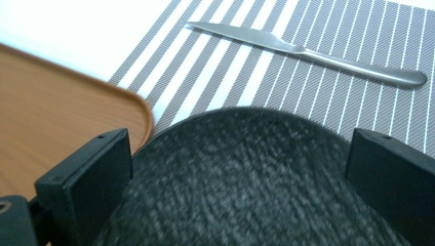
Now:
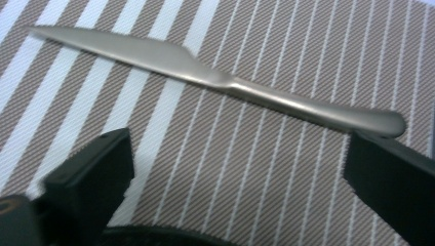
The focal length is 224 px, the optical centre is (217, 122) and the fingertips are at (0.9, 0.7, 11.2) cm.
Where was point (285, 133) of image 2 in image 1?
[339, 82]
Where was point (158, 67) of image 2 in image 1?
[258, 42]
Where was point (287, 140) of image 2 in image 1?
[341, 86]
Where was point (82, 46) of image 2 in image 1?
[213, 31]
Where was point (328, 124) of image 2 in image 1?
[370, 77]
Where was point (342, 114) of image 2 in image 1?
[379, 71]
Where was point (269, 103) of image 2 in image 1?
[328, 64]
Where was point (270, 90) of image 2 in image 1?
[329, 56]
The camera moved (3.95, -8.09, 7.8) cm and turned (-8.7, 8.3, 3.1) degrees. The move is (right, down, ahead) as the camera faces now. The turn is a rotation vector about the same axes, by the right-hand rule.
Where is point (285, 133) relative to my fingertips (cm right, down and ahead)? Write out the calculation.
Same point in image 1: (339, 82)
Lens distortion: small
With the camera's turn undone = (339, 82) rotated by (8.7, -8.3, -3.1) degrees = (301, 44)
Disparity in y = 44 - 133 = -89 px
Pixels from centre = 44 - 122 = -78 px
Depth = (focal length * move down - pixels from centre * move ahead) / disparity = (224 * (-8.09) - (-78) * 7.8) / (-89) = (-1812.16 - (-608.4)) / (-89) = -1203.76 / (-89) = 13.5 cm
Right of the camera = (x - centre x) * depth / focal length = (285 - 217) * 13.5 / 224 = 4.1 cm
Down from the camera = (y - centre y) * depth / focal length = (133 - 122) * 13.5 / 224 = 0.7 cm
Offset = (right, down, depth) - fingertips = (4.1, 0.7, 13.5) - (0.9, 0.7, 11.2) = (3.2, 0.0, 2.3) cm
Is that point where the fingertips would close? no
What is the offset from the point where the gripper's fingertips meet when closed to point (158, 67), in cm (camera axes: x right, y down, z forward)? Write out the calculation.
Same point in image 1: (258, 42)
Lens distortion: small
With the camera's turn undone = (258, 42) rotated by (8.7, -8.3, -3.1) degrees = (221, 1)
Disparity in y = 1 - 67 = -66 px
Pixels from centre = 1 - 122 = -121 px
Depth = (focal length * move down - pixels from centre * move ahead) / disparity = (224 * (-8.09) - (-121) * 7.8) / (-66) = (-1812.16 - (-943.8)) / (-66) = -868.36 / (-66) = 13.2 cm
Right of the camera = (x - centre x) * depth / focal length = (158 - 217) * 13.2 / 224 = -3.5 cm
Down from the camera = (y - centre y) * depth / focal length = (67 - 122) * 13.2 / 224 = -3.2 cm
Offset = (right, down, depth) - fingertips = (-3.5, -3.2, 13.2) - (0.9, 0.7, 11.2) = (-4.4, -3.9, 2.0) cm
Is that point where the fingertips would close? no
